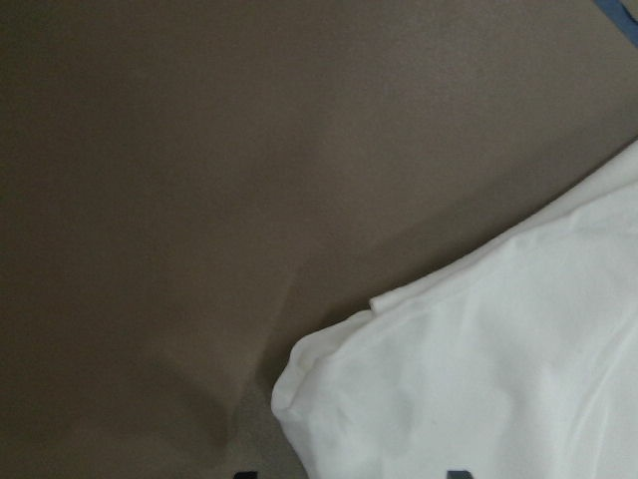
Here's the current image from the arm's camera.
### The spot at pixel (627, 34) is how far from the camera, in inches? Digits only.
8.1

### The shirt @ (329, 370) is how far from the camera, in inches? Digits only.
6.5

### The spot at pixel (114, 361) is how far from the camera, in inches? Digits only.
5.7

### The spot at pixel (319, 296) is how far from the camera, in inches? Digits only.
6.5

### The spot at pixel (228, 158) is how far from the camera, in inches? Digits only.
5.9

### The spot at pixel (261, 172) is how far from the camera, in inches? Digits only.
6.1

